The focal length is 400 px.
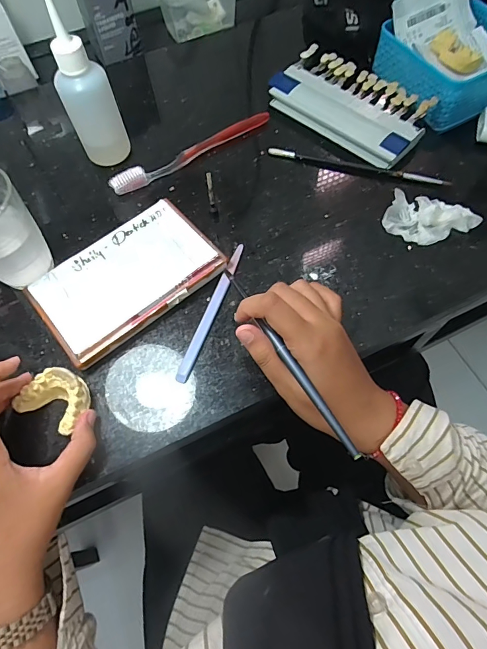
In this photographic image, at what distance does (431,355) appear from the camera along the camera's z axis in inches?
46.38

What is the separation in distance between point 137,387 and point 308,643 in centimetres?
20.1

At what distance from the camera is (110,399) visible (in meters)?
0.314

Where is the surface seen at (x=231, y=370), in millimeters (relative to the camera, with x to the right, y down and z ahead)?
(-10, 37, 321)

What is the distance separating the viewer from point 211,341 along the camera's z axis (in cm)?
33.2

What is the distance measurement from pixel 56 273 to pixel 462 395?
3.776ft

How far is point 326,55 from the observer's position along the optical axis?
45.4 centimetres

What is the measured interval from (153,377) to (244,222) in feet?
0.566

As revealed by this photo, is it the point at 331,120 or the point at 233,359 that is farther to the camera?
the point at 331,120

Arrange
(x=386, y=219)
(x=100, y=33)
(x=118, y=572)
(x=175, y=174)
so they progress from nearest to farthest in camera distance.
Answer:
(x=386, y=219)
(x=175, y=174)
(x=100, y=33)
(x=118, y=572)

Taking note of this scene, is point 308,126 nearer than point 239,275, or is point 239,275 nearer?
point 239,275

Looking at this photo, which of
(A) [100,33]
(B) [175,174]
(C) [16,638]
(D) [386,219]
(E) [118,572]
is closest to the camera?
(C) [16,638]

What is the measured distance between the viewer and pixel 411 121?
1.335 feet

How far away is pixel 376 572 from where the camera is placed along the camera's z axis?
0.236m

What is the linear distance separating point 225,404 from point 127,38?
48.6 cm

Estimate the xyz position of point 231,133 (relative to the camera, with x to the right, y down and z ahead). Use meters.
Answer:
(-0.013, -0.209, 0.433)

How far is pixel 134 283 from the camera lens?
33.6cm

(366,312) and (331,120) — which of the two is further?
(331,120)

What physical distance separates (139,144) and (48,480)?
351mm

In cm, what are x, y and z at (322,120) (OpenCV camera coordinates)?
(8.6, -22.2, 43.1)

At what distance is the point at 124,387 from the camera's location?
1.045 ft

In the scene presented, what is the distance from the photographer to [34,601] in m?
0.246

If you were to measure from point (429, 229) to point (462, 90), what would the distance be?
171 millimetres
